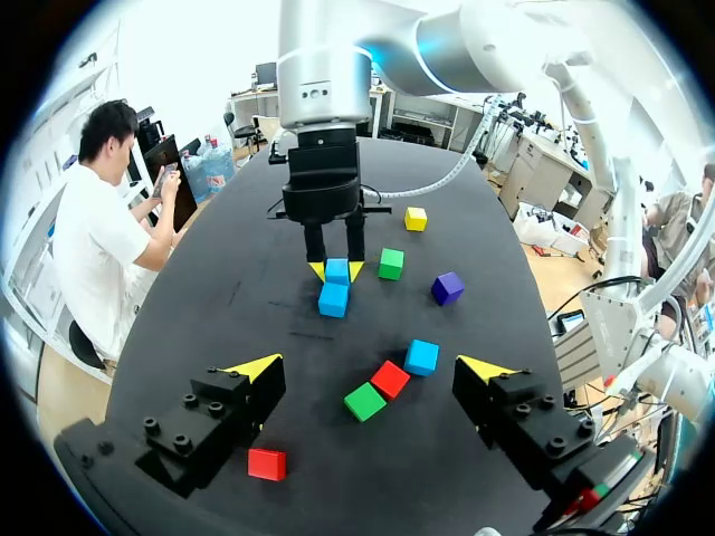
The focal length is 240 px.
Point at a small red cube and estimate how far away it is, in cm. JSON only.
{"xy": [391, 379], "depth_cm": 22.2}
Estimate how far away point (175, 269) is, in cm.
30.8
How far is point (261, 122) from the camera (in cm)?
127.5
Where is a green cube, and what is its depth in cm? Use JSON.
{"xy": [363, 401], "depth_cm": 20.5}
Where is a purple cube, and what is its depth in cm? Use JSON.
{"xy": [448, 287], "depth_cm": 29.7}
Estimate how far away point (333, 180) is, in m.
0.205
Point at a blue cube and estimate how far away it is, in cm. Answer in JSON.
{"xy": [420, 362], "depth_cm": 23.4}
